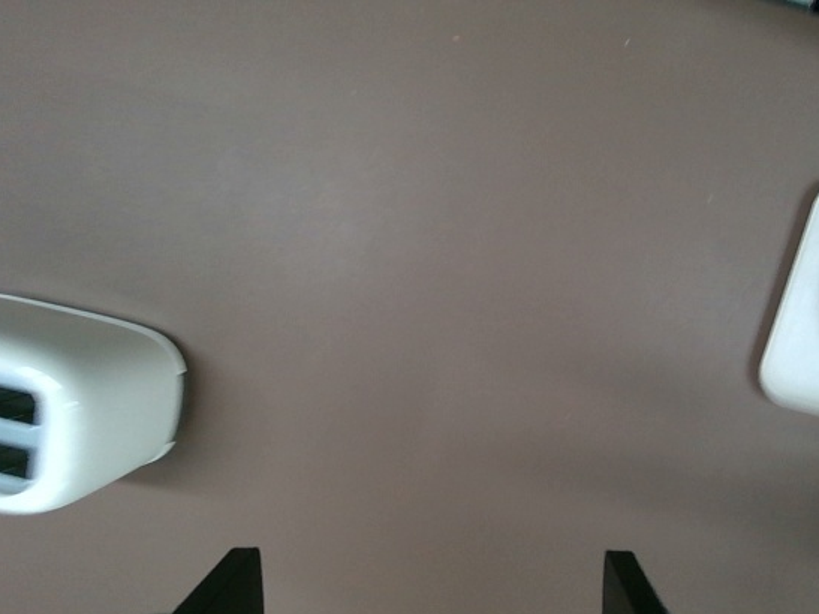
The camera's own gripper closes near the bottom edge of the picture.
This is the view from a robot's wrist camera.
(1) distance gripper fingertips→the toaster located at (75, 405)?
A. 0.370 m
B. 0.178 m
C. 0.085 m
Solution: A. 0.370 m
